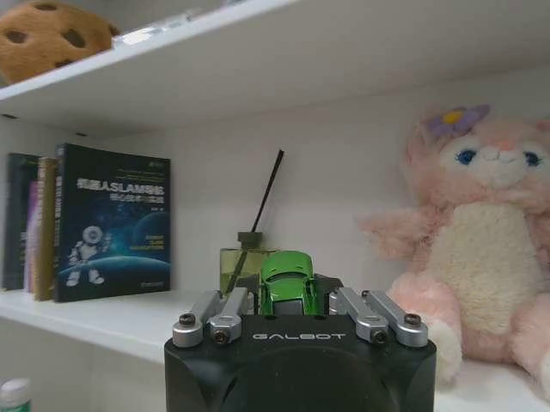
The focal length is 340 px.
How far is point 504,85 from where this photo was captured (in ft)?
1.358

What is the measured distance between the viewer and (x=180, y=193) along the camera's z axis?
66.4cm

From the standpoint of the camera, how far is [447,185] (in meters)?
0.361

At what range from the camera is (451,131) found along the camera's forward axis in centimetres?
38.1

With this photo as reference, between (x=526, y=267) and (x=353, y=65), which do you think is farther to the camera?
(x=353, y=65)

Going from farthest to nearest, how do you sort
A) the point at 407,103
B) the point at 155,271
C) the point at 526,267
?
the point at 155,271
the point at 407,103
the point at 526,267

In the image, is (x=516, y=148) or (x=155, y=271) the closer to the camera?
(x=516, y=148)

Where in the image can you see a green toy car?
[288, 281]

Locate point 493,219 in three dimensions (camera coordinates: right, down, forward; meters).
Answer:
(0.218, 0.011, 0.327)

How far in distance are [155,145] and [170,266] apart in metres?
0.254

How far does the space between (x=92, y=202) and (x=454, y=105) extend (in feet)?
1.900

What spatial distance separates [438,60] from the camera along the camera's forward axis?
15.40 inches

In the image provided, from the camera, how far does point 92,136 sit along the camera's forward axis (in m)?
0.775

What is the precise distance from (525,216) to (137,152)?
68.8 cm

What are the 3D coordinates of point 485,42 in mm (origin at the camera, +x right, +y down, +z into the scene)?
(226, -176, 352)

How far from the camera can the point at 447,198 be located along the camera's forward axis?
0.362 meters

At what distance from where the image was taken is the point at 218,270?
0.614 m

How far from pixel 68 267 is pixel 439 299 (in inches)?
21.12
